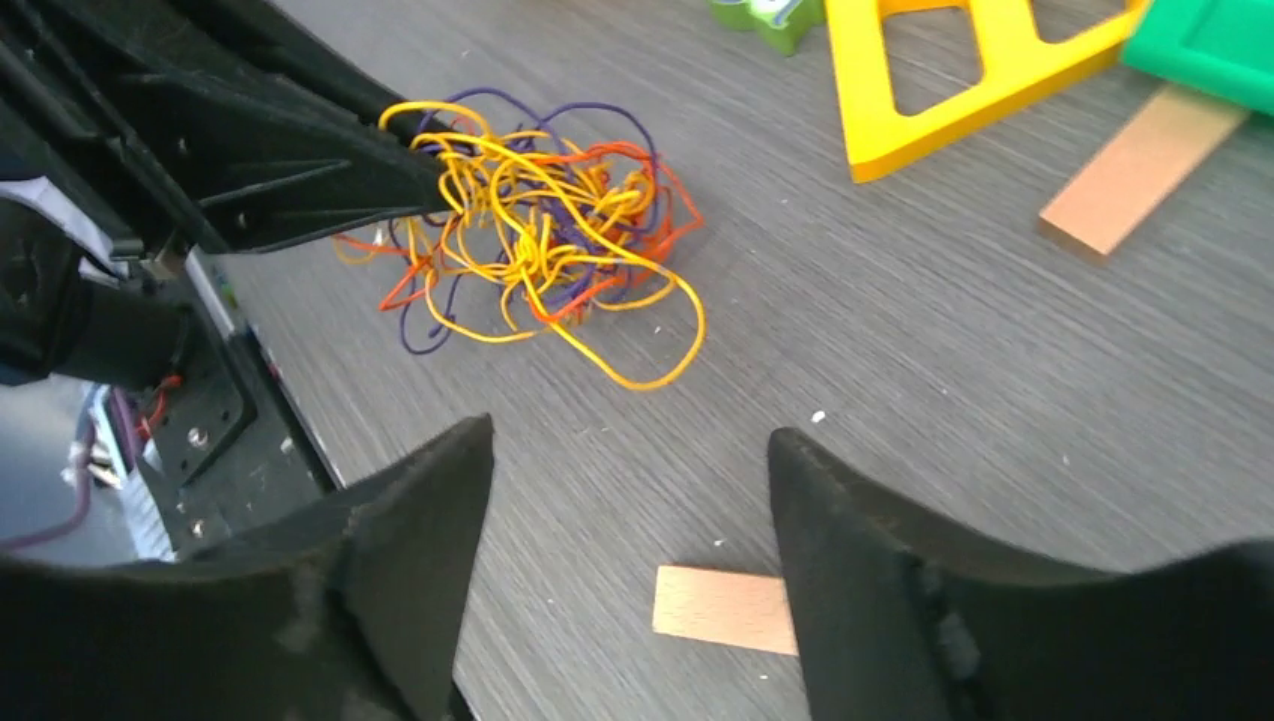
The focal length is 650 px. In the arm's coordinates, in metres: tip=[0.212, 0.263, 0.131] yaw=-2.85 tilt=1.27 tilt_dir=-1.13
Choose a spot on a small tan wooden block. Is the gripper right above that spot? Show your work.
Small tan wooden block: pixel (718, 607)
Where the gripper would land: (759, 503)
Error right in the image ≈ -0.013 m
Error up in the image ≈ -0.038 m
Image right, in the arm's axes = (cos(yaw), sin(yaw)) = (cos(-2.85), sin(-2.85)) = (-0.958, -0.287)
Image up, in the arm's axes = (-sin(yaw), cos(yaw)) = (0.287, -0.958)
Move = error right × image right + error up × image up = -0.013 × (-0.958, -0.287) + (-0.038) × (0.287, -0.958) = (0.002, 0.040) m
New position = tip + move = (0.212, 0.263) + (0.002, 0.040) = (0.214, 0.303) m
Distance to move = √(0.002² + 0.040²) = 0.040 m
Lined up (within 0.02 m)? 0.040 ≥ 0.02, so no
